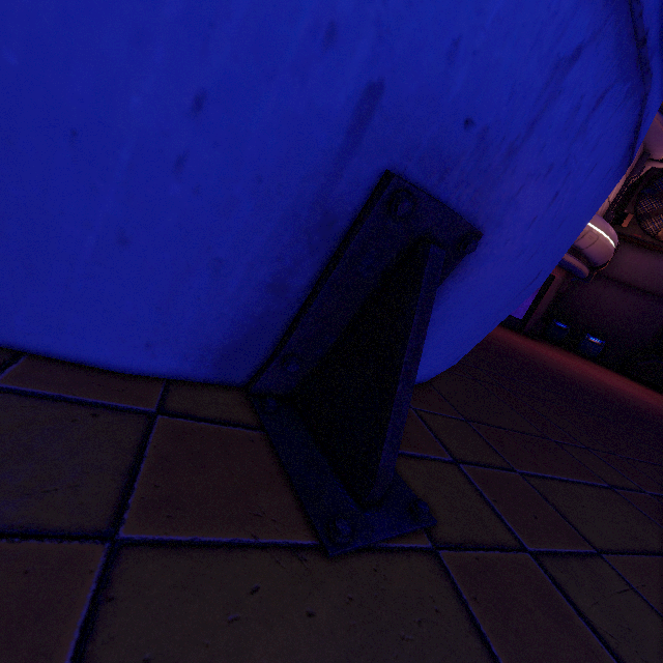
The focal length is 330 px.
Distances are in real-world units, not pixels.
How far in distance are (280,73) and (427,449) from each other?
1.54 metres

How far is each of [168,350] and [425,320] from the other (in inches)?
34.4

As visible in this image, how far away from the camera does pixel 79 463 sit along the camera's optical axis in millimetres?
823

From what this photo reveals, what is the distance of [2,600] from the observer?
55 centimetres

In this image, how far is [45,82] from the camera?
66 cm

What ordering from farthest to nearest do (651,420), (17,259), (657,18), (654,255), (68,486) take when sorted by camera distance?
1. (654,255)
2. (651,420)
3. (657,18)
4. (17,259)
5. (68,486)

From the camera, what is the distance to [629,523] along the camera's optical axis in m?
1.73

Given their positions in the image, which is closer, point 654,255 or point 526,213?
point 526,213

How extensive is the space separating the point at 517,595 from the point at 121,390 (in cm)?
141

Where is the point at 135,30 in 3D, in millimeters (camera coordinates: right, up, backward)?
(-372, 571, -629)

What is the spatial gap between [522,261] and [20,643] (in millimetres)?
1880

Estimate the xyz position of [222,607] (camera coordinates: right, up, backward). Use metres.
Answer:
(-0.22, -0.55, -0.67)

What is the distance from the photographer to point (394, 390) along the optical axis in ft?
3.37

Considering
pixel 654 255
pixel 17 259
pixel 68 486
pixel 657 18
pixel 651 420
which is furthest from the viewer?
pixel 654 255

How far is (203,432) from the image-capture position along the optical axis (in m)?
1.10

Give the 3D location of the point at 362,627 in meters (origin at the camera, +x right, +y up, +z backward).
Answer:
(0.07, -0.66, -0.74)

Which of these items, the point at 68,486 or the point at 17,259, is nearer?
the point at 68,486

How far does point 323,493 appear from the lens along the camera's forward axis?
104 cm

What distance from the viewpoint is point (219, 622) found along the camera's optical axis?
0.64m

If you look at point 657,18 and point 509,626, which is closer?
point 509,626

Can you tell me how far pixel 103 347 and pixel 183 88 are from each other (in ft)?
2.70

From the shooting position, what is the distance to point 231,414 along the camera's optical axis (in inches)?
48.8

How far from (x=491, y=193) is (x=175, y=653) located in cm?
144
